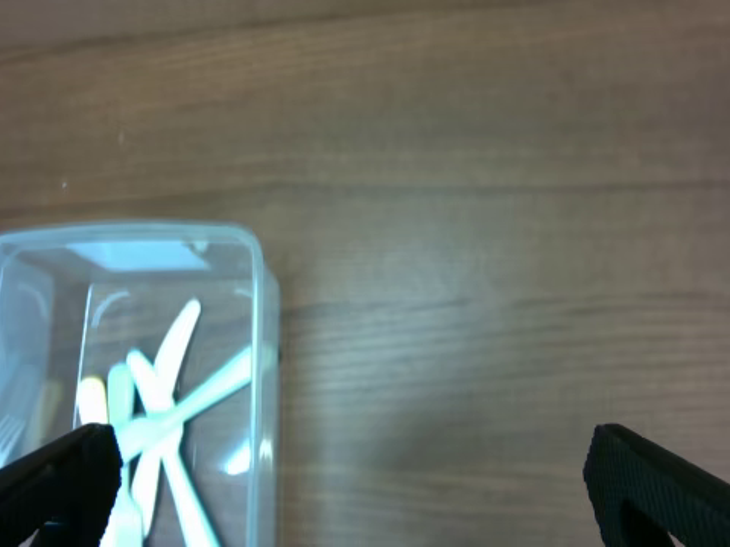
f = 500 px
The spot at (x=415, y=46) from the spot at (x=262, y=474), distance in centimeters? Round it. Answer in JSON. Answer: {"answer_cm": 35}
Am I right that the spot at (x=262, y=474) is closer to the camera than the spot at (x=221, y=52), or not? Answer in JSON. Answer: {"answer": true}
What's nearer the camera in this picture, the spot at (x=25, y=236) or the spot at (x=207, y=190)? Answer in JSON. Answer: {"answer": "spot at (x=25, y=236)"}
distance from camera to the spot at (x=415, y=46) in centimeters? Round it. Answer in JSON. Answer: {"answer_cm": 42}
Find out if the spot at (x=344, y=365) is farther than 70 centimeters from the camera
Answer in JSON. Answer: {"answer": false}
